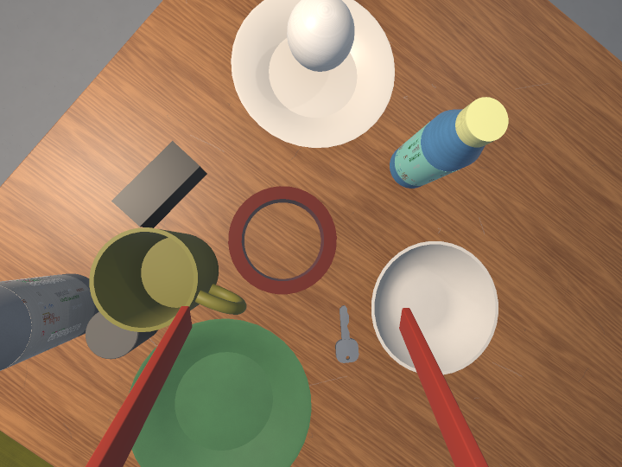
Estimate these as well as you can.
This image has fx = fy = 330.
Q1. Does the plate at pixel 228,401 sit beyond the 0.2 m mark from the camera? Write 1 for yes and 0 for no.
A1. 1

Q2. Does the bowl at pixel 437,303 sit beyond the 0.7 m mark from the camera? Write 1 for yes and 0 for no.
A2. 0

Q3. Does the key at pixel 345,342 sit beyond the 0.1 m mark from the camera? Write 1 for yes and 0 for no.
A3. 1

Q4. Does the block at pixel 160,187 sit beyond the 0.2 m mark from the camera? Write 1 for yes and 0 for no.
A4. 1

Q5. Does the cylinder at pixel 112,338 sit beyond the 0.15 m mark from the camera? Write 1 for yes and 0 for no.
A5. 1

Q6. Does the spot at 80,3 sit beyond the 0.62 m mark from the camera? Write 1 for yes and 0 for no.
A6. 1

